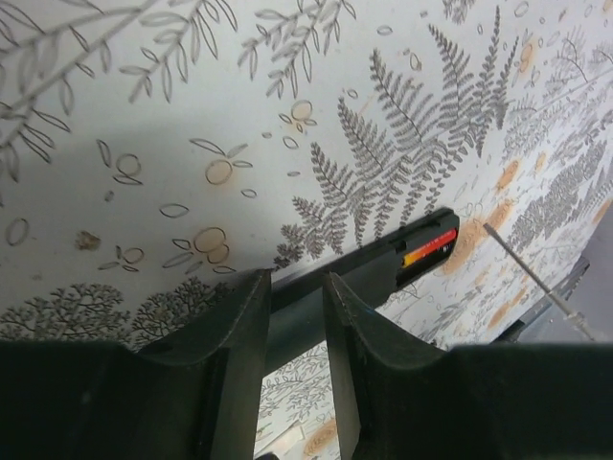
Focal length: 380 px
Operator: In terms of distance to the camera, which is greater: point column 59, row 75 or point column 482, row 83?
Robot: Point column 482, row 83
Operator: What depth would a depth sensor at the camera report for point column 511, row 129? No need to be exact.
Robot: 22 cm
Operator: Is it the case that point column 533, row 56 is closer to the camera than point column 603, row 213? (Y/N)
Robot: Y
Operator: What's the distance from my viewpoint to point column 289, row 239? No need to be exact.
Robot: 15 cm
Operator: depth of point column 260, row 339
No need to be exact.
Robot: 12 cm
